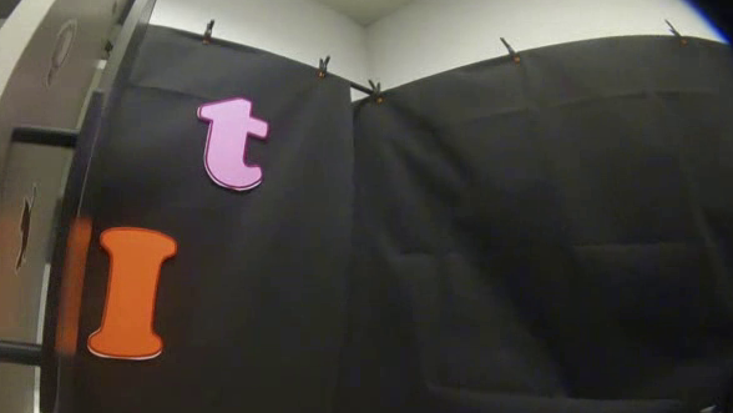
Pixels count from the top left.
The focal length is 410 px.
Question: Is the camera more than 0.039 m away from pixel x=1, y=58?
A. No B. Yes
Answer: B.

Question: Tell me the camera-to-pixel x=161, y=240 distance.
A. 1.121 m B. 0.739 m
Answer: B.

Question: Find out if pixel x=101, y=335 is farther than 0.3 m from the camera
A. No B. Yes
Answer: B.

